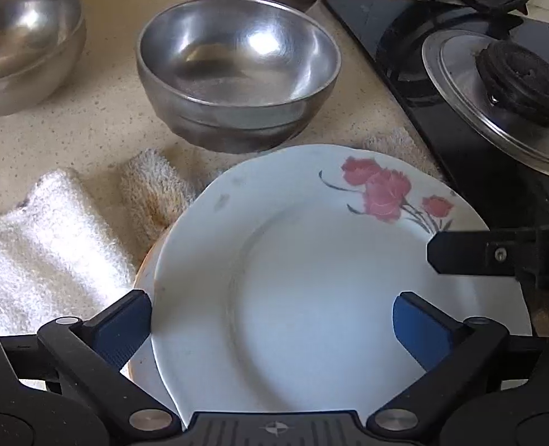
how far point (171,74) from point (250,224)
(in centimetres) 11.9
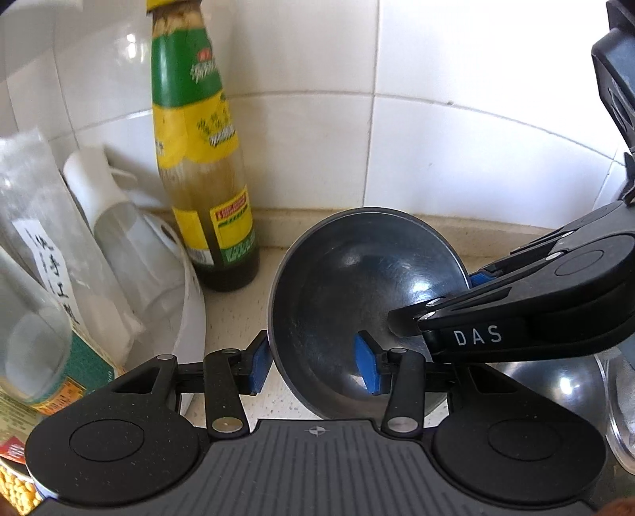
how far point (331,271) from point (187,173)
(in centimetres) 12.3
